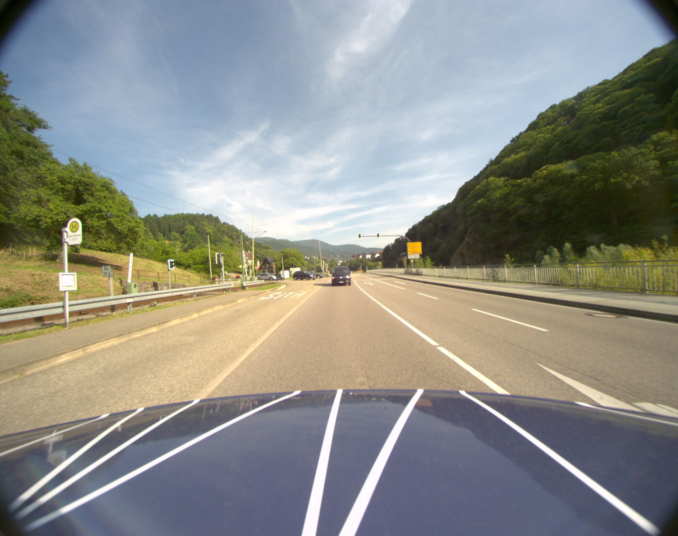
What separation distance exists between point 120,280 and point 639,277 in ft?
97.0

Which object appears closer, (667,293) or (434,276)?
(667,293)

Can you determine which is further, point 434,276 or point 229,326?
point 434,276

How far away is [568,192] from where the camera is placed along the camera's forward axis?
7124cm

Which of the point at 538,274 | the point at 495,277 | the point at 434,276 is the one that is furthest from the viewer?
the point at 434,276

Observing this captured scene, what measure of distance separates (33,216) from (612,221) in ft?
359

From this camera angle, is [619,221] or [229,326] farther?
[619,221]

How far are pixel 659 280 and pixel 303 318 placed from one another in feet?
41.7

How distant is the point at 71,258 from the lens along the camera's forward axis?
25.2 m

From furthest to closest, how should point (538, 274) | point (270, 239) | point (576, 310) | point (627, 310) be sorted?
point (270, 239) > point (538, 274) > point (576, 310) > point (627, 310)

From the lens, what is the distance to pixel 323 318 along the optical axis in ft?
27.4

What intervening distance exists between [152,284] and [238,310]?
15637mm

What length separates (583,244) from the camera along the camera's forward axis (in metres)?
68.4

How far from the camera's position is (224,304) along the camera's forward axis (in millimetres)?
11516

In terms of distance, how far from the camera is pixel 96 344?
5.54 metres

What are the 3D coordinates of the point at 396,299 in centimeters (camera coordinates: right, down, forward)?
(309, 155, 1303)

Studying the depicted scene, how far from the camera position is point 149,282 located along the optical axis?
20.6 meters

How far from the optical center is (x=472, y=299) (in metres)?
12.0

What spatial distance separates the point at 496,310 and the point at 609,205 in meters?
90.5

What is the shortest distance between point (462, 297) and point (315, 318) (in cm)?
884

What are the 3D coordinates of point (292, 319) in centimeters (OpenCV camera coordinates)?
(-167, 171, 837)

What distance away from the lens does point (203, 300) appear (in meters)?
14.1

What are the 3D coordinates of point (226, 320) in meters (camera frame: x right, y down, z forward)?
(-4.07, 1.79, 8.50)
